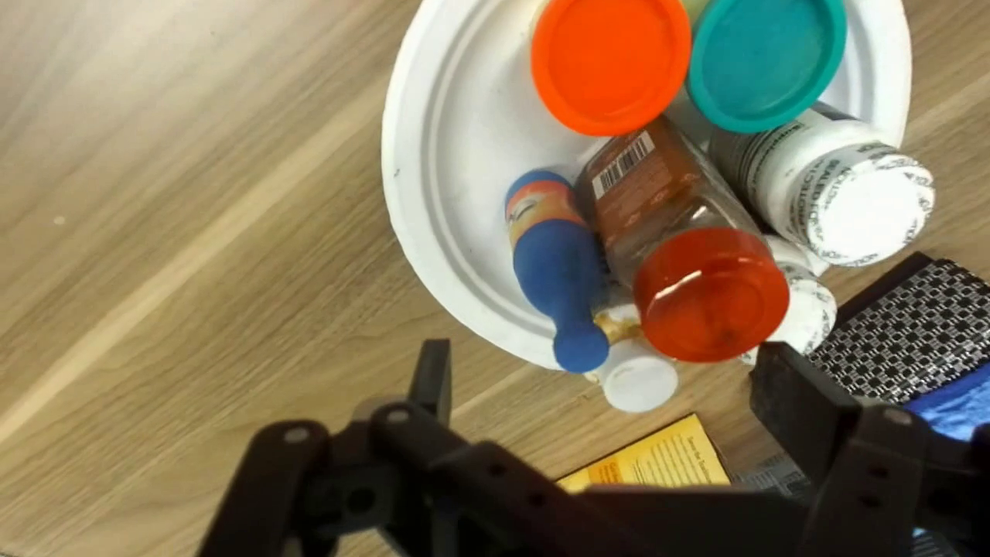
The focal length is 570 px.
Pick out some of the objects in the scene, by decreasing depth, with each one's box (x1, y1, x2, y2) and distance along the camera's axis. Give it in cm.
- yellow box: [558, 414, 729, 493], 33.1 cm
- black patterned pouch: [808, 253, 990, 405], 26.7 cm
- blue fabric: [905, 362, 990, 441], 25.1 cm
- white plate: [382, 0, 911, 369], 23.8 cm
- white-capped small bottle: [739, 235, 838, 365], 20.4 cm
- white-capped small bottle: [584, 282, 678, 413], 19.9 cm
- blue toy bottle: [505, 170, 609, 373], 19.7 cm
- teal-lidded container: [687, 0, 847, 133], 18.8 cm
- white-capped small bottle: [709, 103, 934, 267], 18.1 cm
- orange-lidded container: [531, 0, 691, 136], 17.9 cm
- orange-lidded container: [577, 117, 789, 362], 16.1 cm

